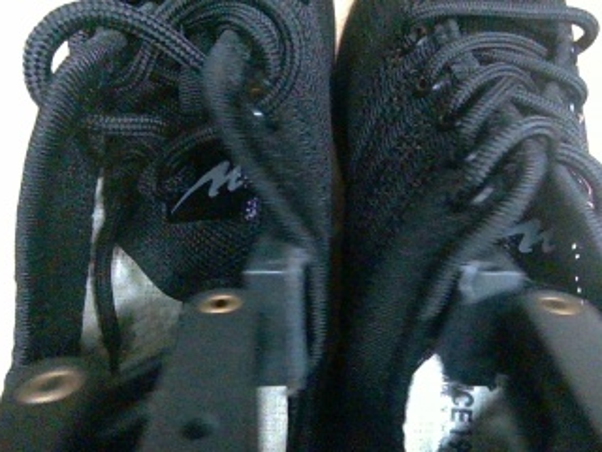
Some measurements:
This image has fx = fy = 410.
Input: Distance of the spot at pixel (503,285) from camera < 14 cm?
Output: Yes
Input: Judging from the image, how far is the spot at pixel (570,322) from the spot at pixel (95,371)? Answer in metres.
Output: 0.076
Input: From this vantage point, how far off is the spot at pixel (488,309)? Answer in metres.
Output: 0.077
